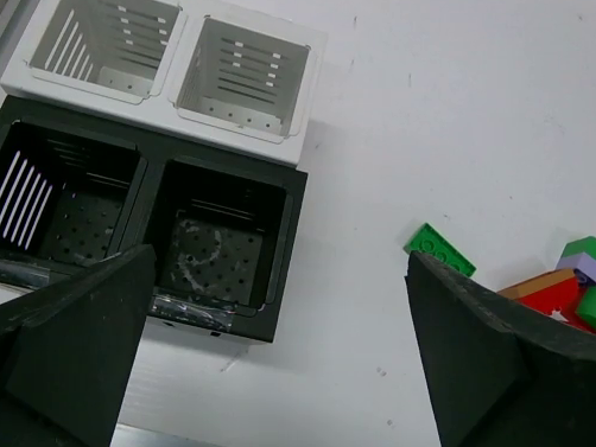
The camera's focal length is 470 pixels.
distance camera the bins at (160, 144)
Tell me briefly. About 281mm.
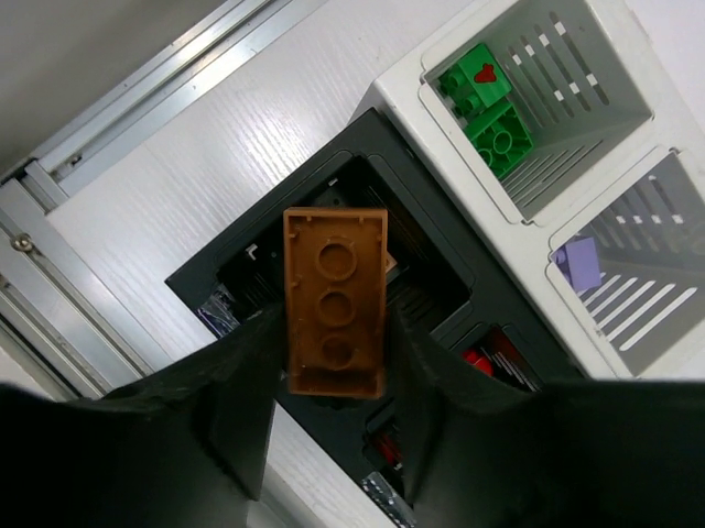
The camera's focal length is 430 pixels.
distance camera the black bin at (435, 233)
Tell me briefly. About 175mm.
